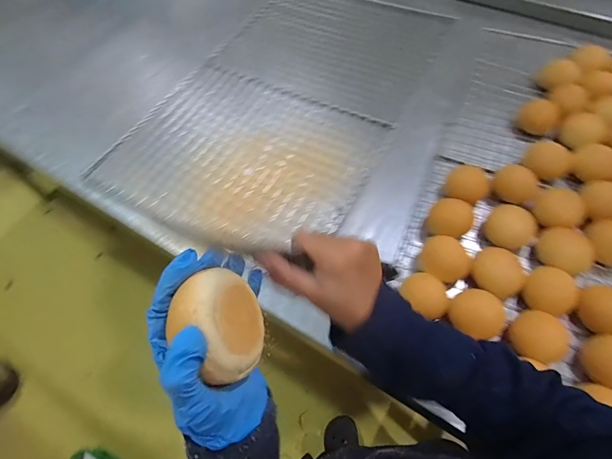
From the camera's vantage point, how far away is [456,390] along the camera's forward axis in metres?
0.31

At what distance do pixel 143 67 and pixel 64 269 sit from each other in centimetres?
100.1

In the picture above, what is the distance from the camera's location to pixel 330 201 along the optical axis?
681 millimetres

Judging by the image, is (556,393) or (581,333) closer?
(556,393)

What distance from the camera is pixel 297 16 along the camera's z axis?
1038 millimetres

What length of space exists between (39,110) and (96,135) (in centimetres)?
18.8

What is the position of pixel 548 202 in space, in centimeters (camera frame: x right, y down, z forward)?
(44.7, -5.0, 65.1)

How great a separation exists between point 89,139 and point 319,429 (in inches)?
46.37

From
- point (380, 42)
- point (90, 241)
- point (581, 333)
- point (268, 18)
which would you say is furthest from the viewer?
point (90, 241)

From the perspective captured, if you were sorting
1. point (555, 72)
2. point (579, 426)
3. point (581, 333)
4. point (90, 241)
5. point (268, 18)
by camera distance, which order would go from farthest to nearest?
point (90, 241) → point (268, 18) → point (555, 72) → point (581, 333) → point (579, 426)

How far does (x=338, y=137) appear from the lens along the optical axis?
0.76m

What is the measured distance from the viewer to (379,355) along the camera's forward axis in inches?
12.92

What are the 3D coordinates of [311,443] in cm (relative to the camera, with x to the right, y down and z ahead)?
(2.0, 72.1, 119.6)

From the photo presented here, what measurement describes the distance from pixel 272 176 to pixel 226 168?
10.9 cm

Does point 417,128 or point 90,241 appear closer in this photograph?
point 417,128

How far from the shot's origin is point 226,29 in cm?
113.3

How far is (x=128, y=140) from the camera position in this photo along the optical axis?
786 millimetres

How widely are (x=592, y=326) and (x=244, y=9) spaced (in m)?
1.24

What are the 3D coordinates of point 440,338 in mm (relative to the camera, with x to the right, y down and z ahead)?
(125, 101, 327)

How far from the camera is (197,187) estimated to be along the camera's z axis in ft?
2.40

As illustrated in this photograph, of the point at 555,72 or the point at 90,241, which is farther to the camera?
the point at 90,241

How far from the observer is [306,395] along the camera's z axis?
4.123 feet

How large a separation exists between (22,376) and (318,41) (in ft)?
5.41
